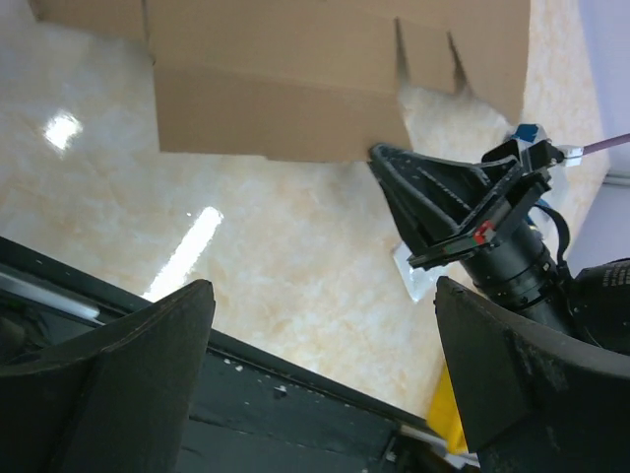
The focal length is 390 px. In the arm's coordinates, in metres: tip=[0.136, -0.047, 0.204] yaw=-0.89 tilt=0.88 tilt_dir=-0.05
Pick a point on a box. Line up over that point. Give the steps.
Box: at (277, 79)
Spot straight below the gripper: (166, 211)
Error right in the image ≈ 0.056 m
Error up in the image ≈ 0.092 m
Image right, in the arm's axes = (cos(yaw), sin(yaw)) = (cos(-0.89), sin(-0.89)) = (0.629, -0.777)
Image up, in the arm's axes = (-sin(yaw), cos(yaw)) = (0.777, 0.629)
Move = error right · image right + error up · image up = 0.056 · (0.629, -0.777) + 0.092 · (0.777, 0.629) = (0.107, 0.014) m
Goal = tip + move = (0.136, -0.047) + (0.107, 0.014) = (0.243, -0.033) m
Length of the move = √(0.107² + 0.014²) = 0.108 m
Lined up already (within 0.02 m)? 0.108 ≥ 0.02, so no
